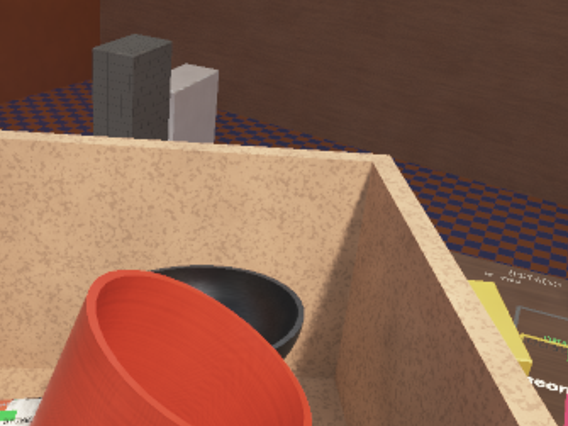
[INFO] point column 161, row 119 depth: 83.9 in
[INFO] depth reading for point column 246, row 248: 20.0 in
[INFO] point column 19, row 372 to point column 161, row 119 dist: 65.1 in
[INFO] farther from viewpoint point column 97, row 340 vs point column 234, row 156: point column 234, row 156
